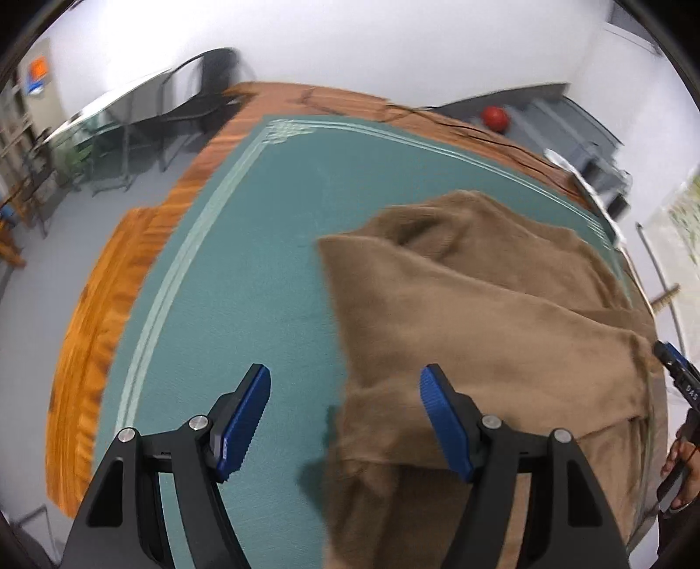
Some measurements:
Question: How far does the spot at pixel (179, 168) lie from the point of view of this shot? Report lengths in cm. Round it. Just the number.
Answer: 136

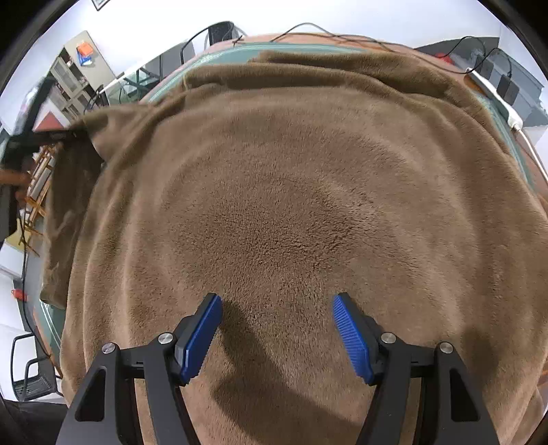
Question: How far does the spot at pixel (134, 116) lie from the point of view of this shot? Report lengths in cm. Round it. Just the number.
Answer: 21

